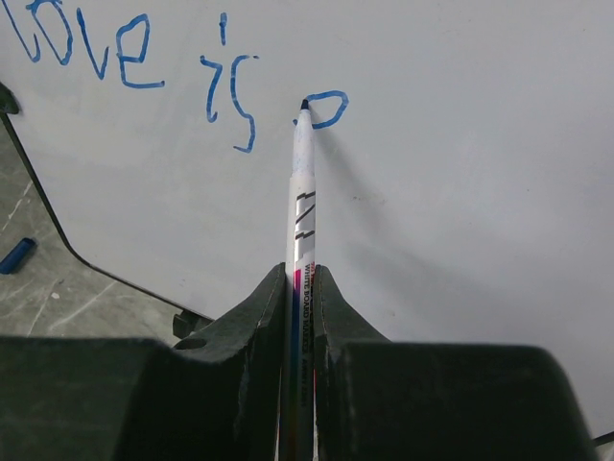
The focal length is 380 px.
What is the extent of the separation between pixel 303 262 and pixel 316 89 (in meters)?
0.076

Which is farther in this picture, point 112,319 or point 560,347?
point 112,319

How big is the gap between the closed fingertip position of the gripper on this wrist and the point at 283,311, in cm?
3.2

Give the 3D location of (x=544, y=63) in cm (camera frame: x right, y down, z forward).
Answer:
(7.6, -5.5, 12.3)

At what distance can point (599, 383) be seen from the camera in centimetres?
21.2

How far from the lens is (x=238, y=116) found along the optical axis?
7.06 inches

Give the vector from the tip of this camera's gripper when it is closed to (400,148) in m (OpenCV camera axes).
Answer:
(0.042, -0.053, 0.013)

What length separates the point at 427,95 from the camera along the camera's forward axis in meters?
0.143

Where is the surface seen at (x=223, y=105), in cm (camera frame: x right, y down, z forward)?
(-4.3, -5.9, 17.8)

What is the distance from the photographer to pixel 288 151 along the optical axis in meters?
0.183

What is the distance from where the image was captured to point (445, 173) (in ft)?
0.531

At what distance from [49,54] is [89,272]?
222mm

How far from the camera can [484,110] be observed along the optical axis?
140mm

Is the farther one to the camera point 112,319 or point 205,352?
point 112,319

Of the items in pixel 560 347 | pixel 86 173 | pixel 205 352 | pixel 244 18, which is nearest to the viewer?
pixel 205 352

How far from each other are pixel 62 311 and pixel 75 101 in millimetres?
235

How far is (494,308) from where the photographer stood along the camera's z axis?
0.203 m

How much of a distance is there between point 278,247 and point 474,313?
0.120 meters

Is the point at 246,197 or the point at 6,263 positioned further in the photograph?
the point at 6,263

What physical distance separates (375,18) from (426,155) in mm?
57

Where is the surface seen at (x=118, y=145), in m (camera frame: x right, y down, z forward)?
(-0.116, -0.049, 0.221)

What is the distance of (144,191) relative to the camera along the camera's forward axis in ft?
0.793

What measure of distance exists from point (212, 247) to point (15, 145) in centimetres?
15.0

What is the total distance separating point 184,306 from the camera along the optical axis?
0.327 metres

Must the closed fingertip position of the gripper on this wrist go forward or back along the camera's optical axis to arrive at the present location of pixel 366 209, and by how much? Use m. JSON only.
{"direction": "forward", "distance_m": 0.041}

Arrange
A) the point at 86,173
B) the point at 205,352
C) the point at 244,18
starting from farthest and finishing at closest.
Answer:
the point at 86,173
the point at 244,18
the point at 205,352

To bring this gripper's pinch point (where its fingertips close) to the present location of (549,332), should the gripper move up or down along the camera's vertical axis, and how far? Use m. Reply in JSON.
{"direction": "down", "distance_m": 0.038}
